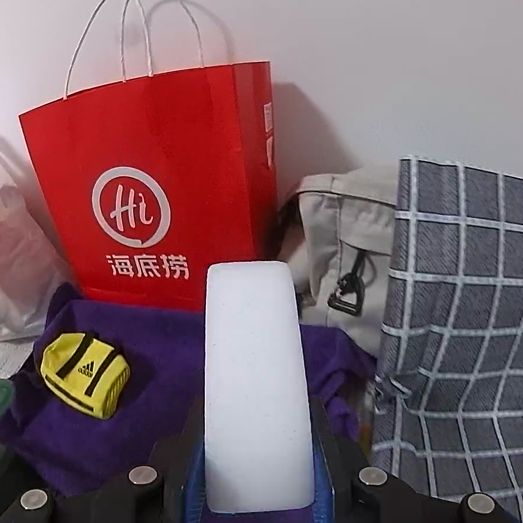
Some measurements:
how wide would u say the white foam block at x=258, y=439 is
[centimetres] Roughly is fine.
=> 3 centimeters
What's the straight distance from the grey checked cloth at x=507, y=272 over to the white foam block at x=258, y=439, in centimetres? Roughly is fine.
=> 25 centimeters
